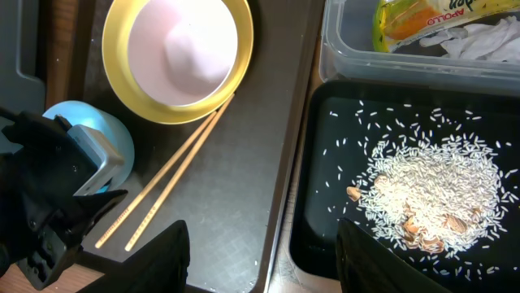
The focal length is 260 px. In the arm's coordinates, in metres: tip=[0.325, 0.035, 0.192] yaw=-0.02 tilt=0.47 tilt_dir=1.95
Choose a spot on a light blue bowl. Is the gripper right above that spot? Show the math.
Light blue bowl: at (76, 111)
Where the gripper would land: (293, 176)
Gap right in the image ≈ -0.238 m
Gap up in the image ≈ 0.072 m
Image right, in the arm's axes = (cos(yaw), sin(yaw)) = (cos(-0.02), sin(-0.02)) = (1.000, -0.020)
Image up, in the arm's axes = (-sin(yaw), cos(yaw)) = (0.020, 1.000)
Move = gap right × image right + gap up × image up = -0.238 × (1.000, -0.020) + 0.072 × (0.020, 1.000) = (-0.237, 0.077) m
New position = tip + move = (0.325, 0.035) + (-0.237, 0.077) = (0.088, 0.112) m
Length of the move = √((-0.237)² + 0.077²) = 0.249 m
Lined up (within 0.02 m)? 0.249 ≥ 0.02, so no
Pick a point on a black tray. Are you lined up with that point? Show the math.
Black tray: at (338, 94)
Where the gripper would land: (293, 176)
Gap right in the image ≈ 0.046 m
Gap up in the image ≈ 0.088 m
Image right, in the arm's axes = (cos(yaw), sin(yaw)) = (cos(-0.02), sin(-0.02)) = (1.000, -0.020)
Image up, in the arm's axes = (-sin(yaw), cos(yaw)) = (0.020, 1.000)
Move = gap right × image right + gap up × image up = 0.046 × (1.000, -0.020) + 0.088 × (0.020, 1.000) = (0.048, 0.087) m
New position = tip + move = (0.325, 0.035) + (0.048, 0.087) = (0.373, 0.122) m
Length of the move = √(0.048² + 0.087²) = 0.099 m
Lined up (within 0.02 m)? 0.099 ≥ 0.02, so no
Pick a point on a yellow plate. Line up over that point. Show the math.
Yellow plate: at (159, 113)
Where the gripper would land: (293, 176)
Gap right in the image ≈ -0.155 m
Gap up in the image ≈ 0.071 m
Image right, in the arm's axes = (cos(yaw), sin(yaw)) = (cos(-0.02), sin(-0.02)) = (1.000, -0.020)
Image up, in the arm's axes = (-sin(yaw), cos(yaw)) = (0.020, 1.000)
Move = gap right × image right + gap up × image up = -0.155 × (1.000, -0.020) + 0.071 × (0.020, 1.000) = (-0.154, 0.074) m
New position = tip + move = (0.325, 0.035) + (-0.154, 0.074) = (0.171, 0.109) m
Length of the move = √((-0.154)² + 0.074²) = 0.171 m
Already lined up (within 0.02 m)? 0.171 ≥ 0.02, so no
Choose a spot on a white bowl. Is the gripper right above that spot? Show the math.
White bowl: at (183, 41)
Where the gripper would land: (293, 176)
Gap right in the image ≈ -0.129 m
Gap up in the image ≈ 0.156 m
Image right, in the arm's axes = (cos(yaw), sin(yaw)) = (cos(-0.02), sin(-0.02)) = (1.000, -0.020)
Image up, in the arm's axes = (-sin(yaw), cos(yaw)) = (0.020, 1.000)
Move = gap right × image right + gap up × image up = -0.129 × (1.000, -0.020) + 0.156 × (0.020, 1.000) = (-0.126, 0.159) m
New position = tip + move = (0.325, 0.035) + (-0.126, 0.159) = (0.199, 0.194) m
Length of the move = √((-0.126)² + 0.159²) = 0.203 m
Lined up (within 0.02 m)? 0.203 ≥ 0.02, so no
